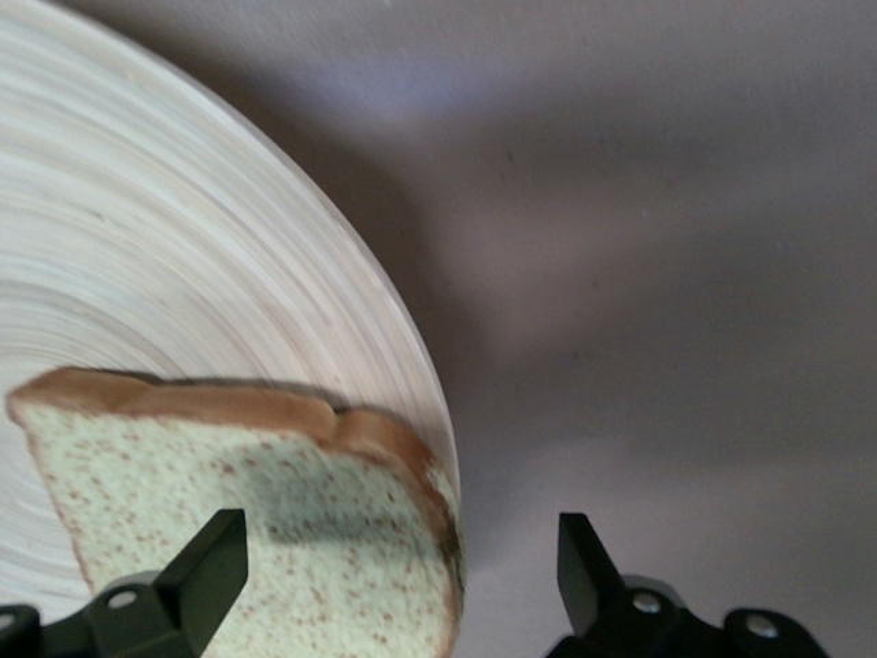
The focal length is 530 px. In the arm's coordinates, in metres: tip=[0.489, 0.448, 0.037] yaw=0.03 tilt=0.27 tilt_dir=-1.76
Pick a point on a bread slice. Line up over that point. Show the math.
Bread slice: at (348, 501)
Where the gripper would land: (406, 524)
Gap right in the picture ≈ -0.016 m
Gap up in the picture ≈ 0.016 m
Picture right, in the arm's axes = (cos(yaw), sin(yaw)) = (cos(0.03), sin(0.03)) = (1.000, 0.030)
Picture up, in the arm's axes = (-sin(yaw), cos(yaw)) = (-0.030, 1.000)
Move = gap right × picture right + gap up × picture up = -0.016 × (1.000, 0.030) + 0.016 × (-0.030, 1.000) = (-0.016, 0.016) m
Goal = tip + move = (0.489, 0.448) + (-0.016, 0.016) = (0.473, 0.464) m
Length of the move = √((-0.016)² + 0.016²) = 0.023 m
Lined up before moving (within 0.02 m)? 0.023 ≥ 0.02, so no
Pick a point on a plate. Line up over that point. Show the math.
Plate: at (171, 250)
Where the gripper would land: (406, 524)
Gap right in the picture ≈ -0.064 m
Gap up in the picture ≈ 0.084 m
Picture right, in the arm's axes = (cos(yaw), sin(yaw)) = (cos(0.03), sin(0.03)) = (1.000, 0.030)
Picture up, in the arm's axes = (-sin(yaw), cos(yaw)) = (-0.030, 1.000)
Move = gap right × picture right + gap up × picture up = -0.064 × (1.000, 0.030) + 0.084 × (-0.030, 1.000) = (-0.067, 0.082) m
Goal = tip + move = (0.489, 0.448) + (-0.067, 0.082) = (0.422, 0.530) m
Length of the move = √((-0.067)² + 0.082²) = 0.106 m
Lined up before moving (within 0.02 m)? 0.106 ≥ 0.02, so no
